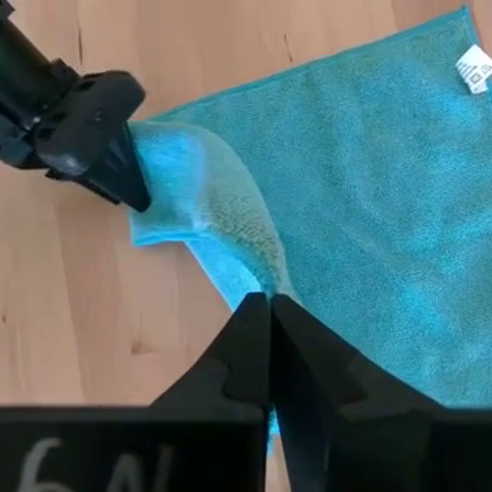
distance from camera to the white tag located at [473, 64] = 28.4 centimeters.
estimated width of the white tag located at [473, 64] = 2.3 centimeters.
